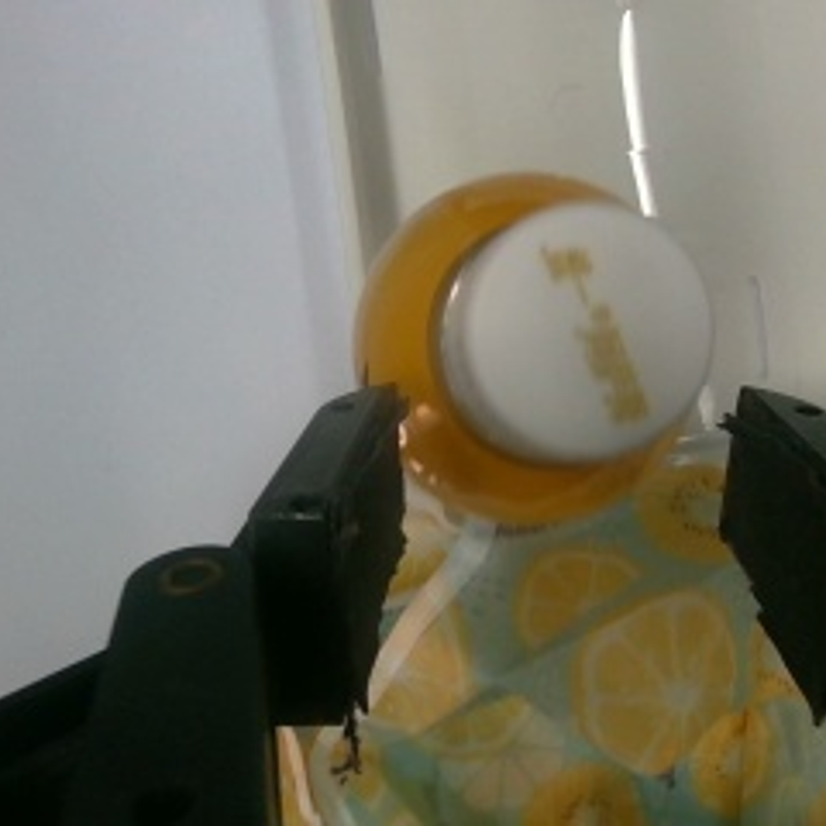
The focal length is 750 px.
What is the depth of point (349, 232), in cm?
23.9
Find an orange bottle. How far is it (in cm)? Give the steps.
Pixel: (535, 328)
Edge pixels: (435, 491), (618, 203)
Apparent span = sqrt((618 - 435)**2 + (491 - 203)**2) = 341 px
True span ~ 5.9 cm
Depth = focal length * true span / apparent span = 750 * 5.9 / 341 = 13.0 cm
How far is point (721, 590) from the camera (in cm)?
18.1
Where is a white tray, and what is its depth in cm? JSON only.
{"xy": [824, 104], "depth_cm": 25.9}
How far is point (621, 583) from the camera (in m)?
0.183
